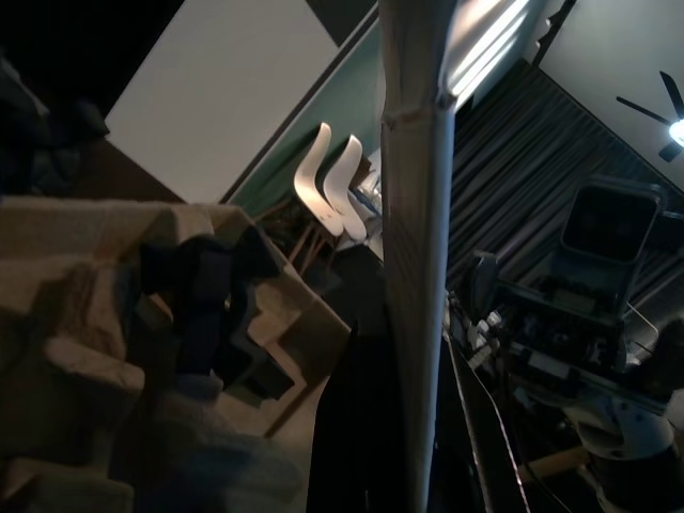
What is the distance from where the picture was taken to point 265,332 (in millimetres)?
351

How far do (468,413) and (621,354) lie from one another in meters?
0.182

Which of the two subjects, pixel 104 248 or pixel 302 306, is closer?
pixel 104 248

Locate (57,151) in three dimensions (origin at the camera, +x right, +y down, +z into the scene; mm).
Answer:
(-177, -63, 260)

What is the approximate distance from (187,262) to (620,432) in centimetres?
27.6

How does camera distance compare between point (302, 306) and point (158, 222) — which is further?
point (302, 306)

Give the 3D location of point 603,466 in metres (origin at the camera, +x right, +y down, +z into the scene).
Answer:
(0.171, 0.142, 0.285)

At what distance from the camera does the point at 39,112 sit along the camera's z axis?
25.1cm

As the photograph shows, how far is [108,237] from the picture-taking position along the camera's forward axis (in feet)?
0.807

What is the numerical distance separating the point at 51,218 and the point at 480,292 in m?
0.227

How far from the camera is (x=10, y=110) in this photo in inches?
9.18

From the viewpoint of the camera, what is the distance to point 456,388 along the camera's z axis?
0.242ft

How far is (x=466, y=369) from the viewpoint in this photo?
79mm

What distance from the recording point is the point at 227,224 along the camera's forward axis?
382mm

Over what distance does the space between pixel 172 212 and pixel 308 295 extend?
159 mm

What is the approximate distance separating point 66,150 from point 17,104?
36 mm

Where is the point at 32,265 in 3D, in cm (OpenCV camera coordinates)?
(-15.6, 0.6, 21.1)

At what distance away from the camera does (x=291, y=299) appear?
0.391 metres

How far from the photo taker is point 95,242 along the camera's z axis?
24.1cm

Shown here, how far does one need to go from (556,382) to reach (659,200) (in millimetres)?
121
